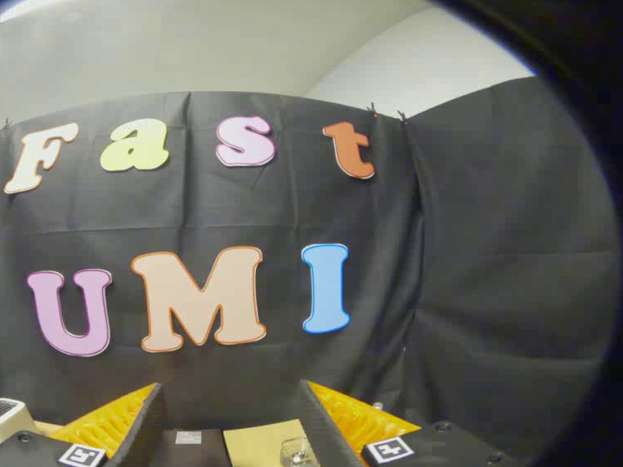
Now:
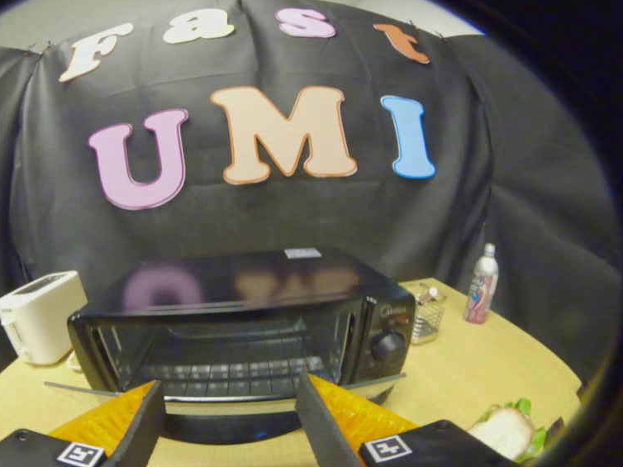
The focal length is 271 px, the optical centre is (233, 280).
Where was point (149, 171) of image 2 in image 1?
[80, 323]
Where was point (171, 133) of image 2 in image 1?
[97, 295]
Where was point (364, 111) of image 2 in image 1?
[282, 268]
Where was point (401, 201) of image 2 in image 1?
[311, 354]
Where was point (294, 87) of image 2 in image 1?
[214, 246]
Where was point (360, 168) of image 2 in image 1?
[269, 332]
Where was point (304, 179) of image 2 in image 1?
[215, 346]
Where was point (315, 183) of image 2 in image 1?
[226, 348]
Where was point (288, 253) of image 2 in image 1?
[178, 437]
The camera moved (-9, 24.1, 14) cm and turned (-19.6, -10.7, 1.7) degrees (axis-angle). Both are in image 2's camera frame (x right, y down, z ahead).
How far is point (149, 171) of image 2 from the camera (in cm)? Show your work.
Same point in image 1: (80, 323)
Lens distortion: too large to triangulate
Estimated depth ≈ 65.0 cm
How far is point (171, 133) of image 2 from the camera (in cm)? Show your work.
Same point in image 1: (97, 295)
Lens distortion: too large to triangulate
Estimated depth ≈ 60.2 cm
